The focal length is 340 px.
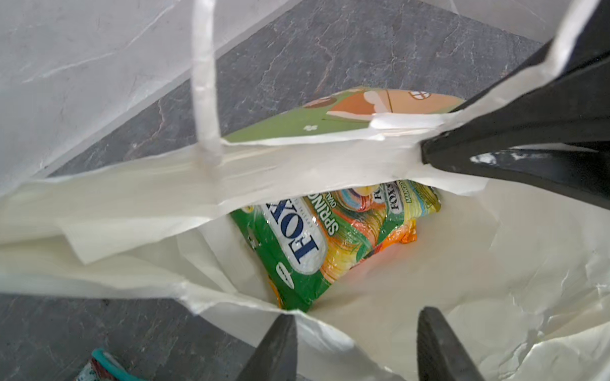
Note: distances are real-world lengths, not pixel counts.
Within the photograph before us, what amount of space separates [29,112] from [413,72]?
0.461 m

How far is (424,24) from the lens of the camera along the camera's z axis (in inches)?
20.33

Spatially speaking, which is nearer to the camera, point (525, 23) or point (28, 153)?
point (28, 153)

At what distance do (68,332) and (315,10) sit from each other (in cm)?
50.6

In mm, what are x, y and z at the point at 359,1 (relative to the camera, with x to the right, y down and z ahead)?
(100, -322, 570)

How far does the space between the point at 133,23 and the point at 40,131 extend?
0.157m

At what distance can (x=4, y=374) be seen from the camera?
0.327 m

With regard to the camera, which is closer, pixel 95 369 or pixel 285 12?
pixel 95 369

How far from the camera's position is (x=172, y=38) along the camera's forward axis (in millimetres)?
487

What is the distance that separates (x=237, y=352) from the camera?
307 millimetres

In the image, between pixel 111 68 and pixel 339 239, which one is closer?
pixel 339 239

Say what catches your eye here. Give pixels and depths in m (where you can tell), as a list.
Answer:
- bagged packet (315,241): 0.223 m
- handle (206,37)
- bag (111,191)

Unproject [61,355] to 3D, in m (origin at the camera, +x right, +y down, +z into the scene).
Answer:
(-0.190, 0.119, 0.328)

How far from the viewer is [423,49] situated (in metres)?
0.483

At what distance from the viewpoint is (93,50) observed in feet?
1.397

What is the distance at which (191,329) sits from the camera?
0.322m

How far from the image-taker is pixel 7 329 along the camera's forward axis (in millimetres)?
345

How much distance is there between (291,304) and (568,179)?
181 millimetres
